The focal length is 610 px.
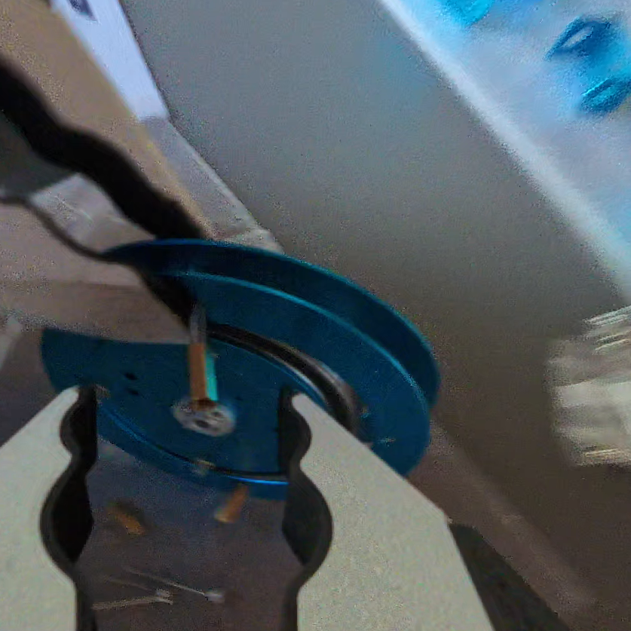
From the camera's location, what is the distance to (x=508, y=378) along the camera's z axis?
0.999 feet

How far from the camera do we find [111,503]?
0.21 m

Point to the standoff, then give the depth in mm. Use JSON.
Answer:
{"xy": [203, 362], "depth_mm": 136}

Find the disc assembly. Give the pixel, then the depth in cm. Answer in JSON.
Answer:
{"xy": [333, 354], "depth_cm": 15.4}

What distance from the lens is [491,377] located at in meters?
0.30

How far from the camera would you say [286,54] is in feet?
1.23

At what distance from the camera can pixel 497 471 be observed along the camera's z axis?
0.908 ft

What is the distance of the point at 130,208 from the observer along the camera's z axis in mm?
151

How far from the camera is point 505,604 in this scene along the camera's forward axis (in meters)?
0.08

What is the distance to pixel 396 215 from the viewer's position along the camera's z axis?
33.7cm
